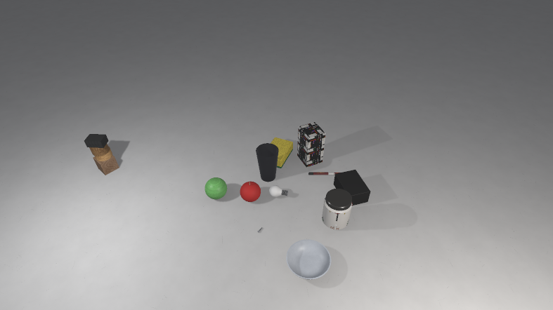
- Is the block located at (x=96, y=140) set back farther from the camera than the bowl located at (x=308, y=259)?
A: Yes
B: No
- A
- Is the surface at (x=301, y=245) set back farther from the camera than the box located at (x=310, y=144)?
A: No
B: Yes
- A
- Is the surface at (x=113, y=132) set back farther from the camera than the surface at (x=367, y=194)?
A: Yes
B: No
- A
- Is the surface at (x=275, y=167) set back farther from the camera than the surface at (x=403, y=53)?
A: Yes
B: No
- B
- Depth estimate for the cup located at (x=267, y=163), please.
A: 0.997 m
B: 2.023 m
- A
